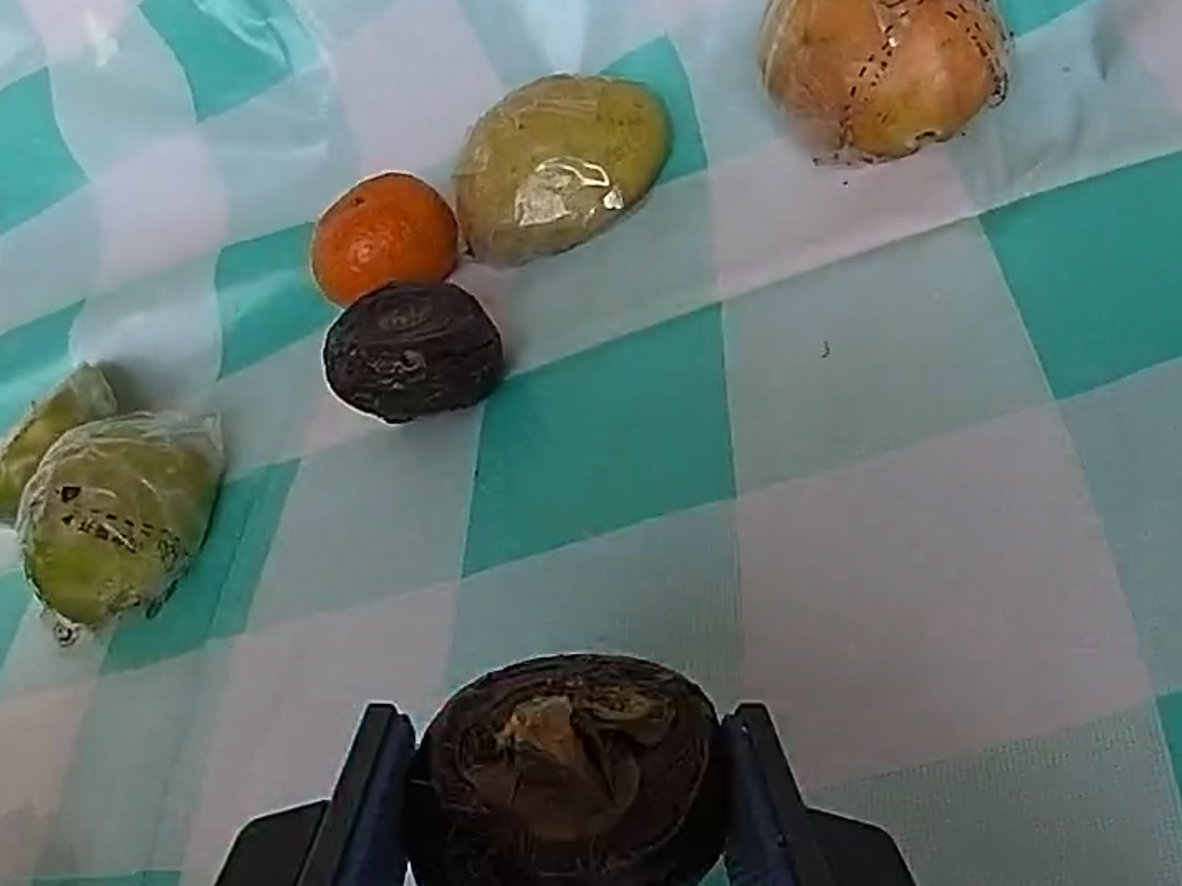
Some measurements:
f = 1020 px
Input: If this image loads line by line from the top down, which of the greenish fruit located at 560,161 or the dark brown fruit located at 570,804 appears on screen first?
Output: the greenish fruit
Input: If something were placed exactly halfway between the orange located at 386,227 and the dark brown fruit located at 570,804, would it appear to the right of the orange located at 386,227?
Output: yes
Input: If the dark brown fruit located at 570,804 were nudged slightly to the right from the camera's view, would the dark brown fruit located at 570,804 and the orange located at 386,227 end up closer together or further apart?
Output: further apart
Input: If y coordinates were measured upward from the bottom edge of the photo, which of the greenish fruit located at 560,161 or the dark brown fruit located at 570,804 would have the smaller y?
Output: the dark brown fruit
